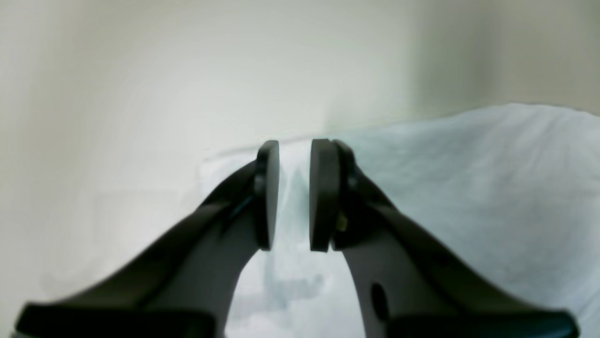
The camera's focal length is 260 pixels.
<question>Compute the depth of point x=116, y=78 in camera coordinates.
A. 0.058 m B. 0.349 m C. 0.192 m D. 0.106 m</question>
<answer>C</answer>
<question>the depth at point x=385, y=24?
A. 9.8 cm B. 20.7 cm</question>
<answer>B</answer>
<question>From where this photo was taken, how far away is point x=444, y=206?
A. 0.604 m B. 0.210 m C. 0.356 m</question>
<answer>B</answer>
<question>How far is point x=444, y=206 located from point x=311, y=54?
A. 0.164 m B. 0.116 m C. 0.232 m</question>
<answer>A</answer>
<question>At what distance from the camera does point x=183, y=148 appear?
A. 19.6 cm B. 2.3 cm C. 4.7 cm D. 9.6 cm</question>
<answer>A</answer>
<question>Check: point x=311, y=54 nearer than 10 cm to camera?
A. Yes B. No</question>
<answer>B</answer>
